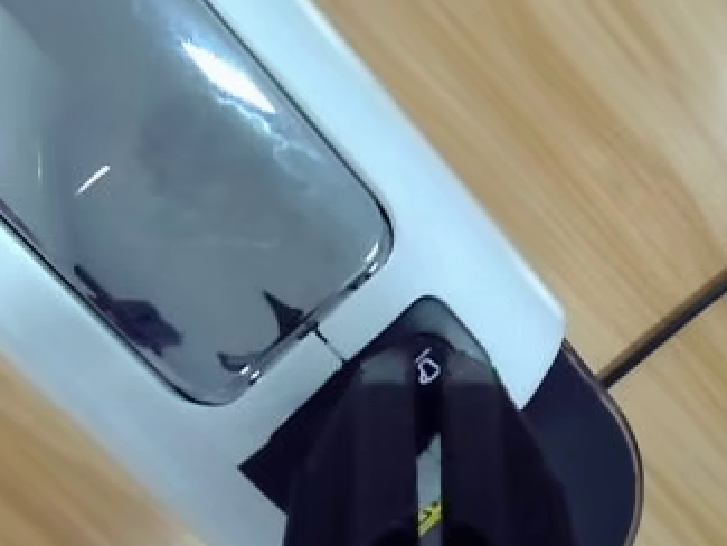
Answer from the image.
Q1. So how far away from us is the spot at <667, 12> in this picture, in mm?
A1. 378 millimetres.

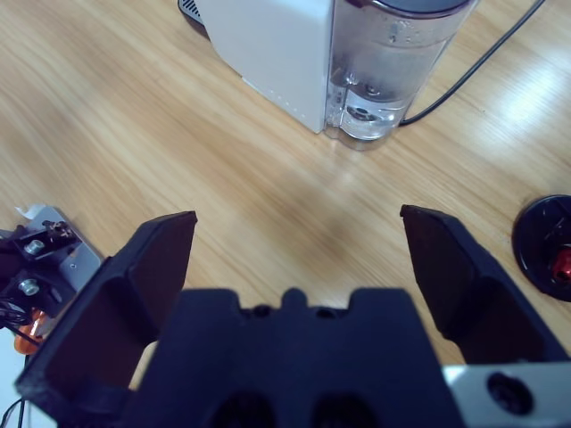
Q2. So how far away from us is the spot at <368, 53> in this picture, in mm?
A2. 182 millimetres.

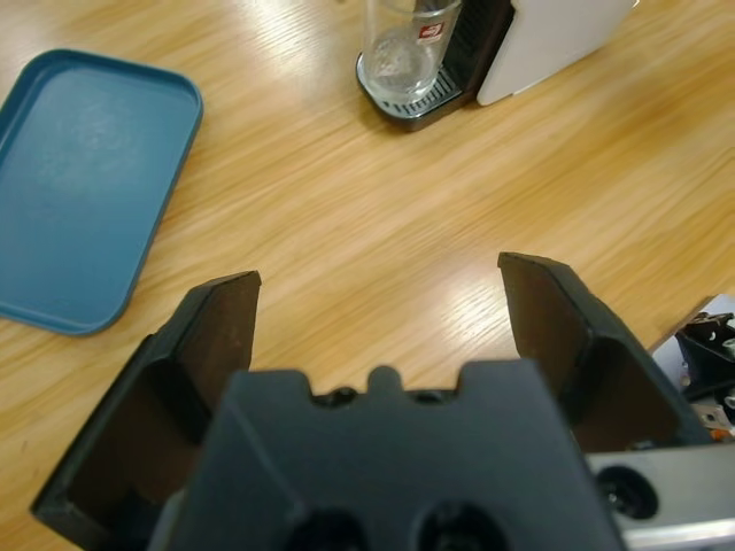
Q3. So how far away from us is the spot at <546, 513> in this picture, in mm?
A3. 39 millimetres.

